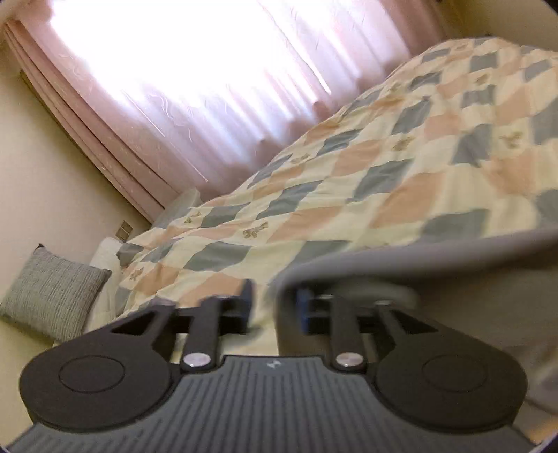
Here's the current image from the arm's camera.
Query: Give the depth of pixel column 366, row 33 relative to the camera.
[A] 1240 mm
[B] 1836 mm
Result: [A]
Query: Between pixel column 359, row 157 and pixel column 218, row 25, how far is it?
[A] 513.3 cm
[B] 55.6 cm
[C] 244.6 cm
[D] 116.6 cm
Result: [D]
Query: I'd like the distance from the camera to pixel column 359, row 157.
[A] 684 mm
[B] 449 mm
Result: [A]
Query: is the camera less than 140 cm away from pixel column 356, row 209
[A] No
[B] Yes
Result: [B]
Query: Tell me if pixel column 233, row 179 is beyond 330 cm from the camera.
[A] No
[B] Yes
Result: [A]
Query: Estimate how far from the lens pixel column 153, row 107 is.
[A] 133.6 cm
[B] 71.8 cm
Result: [A]
